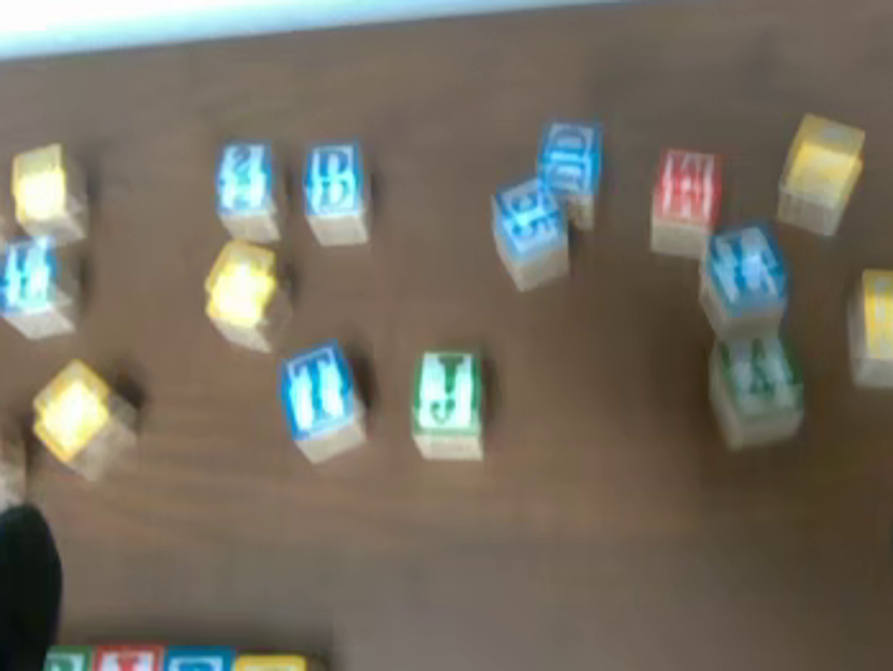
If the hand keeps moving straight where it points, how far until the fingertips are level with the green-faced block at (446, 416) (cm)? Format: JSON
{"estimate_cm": 23}
